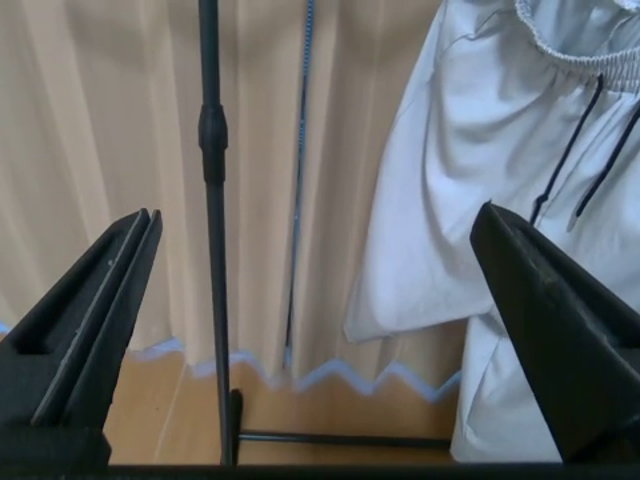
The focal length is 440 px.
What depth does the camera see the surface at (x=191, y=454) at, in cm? Around 98 cm.
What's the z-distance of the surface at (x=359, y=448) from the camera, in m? Around 1.04 m.
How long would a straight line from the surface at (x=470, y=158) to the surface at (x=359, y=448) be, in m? Around 0.76 m.
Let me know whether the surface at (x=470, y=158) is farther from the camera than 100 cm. No.
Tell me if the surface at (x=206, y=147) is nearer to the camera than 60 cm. Yes.
